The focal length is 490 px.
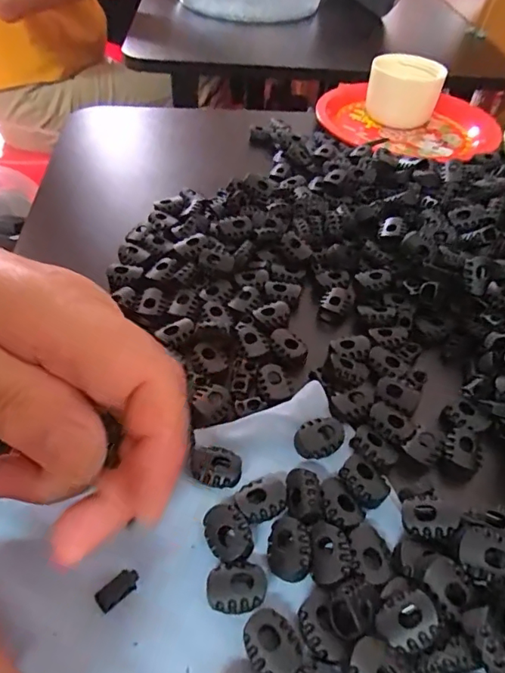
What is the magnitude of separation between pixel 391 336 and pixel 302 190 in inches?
6.00

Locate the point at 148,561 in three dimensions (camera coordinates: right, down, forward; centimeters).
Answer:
(-4.0, 8.7, 18.9)

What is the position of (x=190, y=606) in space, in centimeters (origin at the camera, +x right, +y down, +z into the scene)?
(-2.3, 9.9, 18.0)

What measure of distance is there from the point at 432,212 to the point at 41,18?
0.792 metres

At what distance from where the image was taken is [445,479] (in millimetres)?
211

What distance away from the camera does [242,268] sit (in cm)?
29.8

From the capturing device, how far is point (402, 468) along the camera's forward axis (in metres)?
0.214

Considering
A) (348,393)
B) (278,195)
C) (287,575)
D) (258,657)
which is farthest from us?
(278,195)

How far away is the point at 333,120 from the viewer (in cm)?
47.1

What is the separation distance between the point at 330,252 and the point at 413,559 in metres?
0.185

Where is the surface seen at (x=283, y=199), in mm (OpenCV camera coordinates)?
(22, -98, 352)

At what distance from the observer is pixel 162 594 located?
18.2 centimetres

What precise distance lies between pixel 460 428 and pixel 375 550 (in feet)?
0.250

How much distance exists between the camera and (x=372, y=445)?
0.720 feet

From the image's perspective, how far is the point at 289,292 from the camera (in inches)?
11.40

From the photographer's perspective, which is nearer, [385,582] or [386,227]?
[385,582]

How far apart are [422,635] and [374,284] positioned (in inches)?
7.18

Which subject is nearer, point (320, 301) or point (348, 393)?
point (348, 393)

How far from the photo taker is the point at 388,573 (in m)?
0.184

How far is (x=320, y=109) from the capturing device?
47.0 cm

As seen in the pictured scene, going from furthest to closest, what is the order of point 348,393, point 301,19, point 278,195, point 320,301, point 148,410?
point 301,19, point 278,195, point 320,301, point 348,393, point 148,410

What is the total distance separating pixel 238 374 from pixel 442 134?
0.364 metres

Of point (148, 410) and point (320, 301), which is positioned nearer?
point (148, 410)
